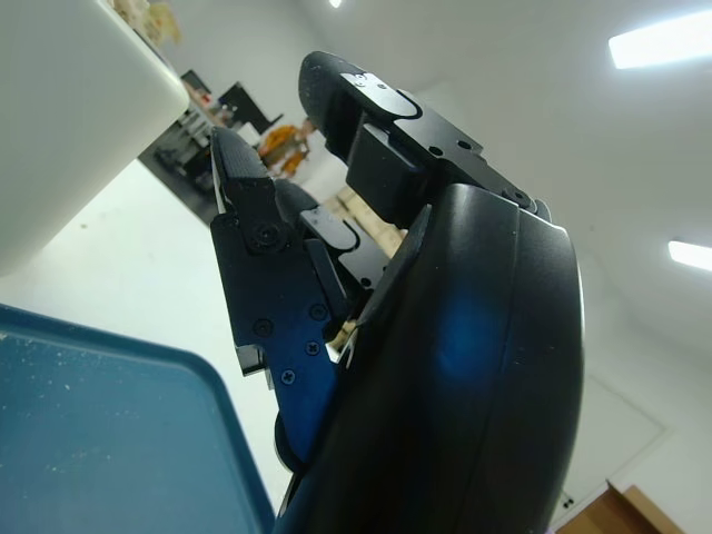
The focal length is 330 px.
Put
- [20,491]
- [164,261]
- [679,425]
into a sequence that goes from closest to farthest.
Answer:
[20,491]
[164,261]
[679,425]

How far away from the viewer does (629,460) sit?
2952mm

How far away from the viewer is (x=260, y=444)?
30.9 centimetres

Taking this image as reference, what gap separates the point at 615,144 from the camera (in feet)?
7.86

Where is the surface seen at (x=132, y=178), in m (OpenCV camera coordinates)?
(-0.333, -0.131, 0.526)

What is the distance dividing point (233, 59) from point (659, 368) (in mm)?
5755

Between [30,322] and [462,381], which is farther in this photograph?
[30,322]

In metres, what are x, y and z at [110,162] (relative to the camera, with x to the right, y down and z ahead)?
(-0.134, -0.057, 0.191)

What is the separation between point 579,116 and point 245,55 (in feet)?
12.07

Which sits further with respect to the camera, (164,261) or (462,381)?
(164,261)

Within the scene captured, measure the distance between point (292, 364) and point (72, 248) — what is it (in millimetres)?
322

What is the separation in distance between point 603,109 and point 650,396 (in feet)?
8.96

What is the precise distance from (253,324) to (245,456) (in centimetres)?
24.7

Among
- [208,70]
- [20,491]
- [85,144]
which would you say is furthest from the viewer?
[208,70]

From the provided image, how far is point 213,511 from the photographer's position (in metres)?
0.21

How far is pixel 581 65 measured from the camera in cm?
221.6

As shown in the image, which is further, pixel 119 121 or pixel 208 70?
pixel 208 70

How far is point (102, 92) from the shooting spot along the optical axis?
165mm

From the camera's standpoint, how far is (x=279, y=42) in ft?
13.43

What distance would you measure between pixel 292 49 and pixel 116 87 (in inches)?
184.76

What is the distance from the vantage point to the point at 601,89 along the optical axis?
2.22 m

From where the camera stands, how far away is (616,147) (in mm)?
2407

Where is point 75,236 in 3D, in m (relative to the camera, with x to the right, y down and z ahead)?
(-0.249, -0.023, 0.308)
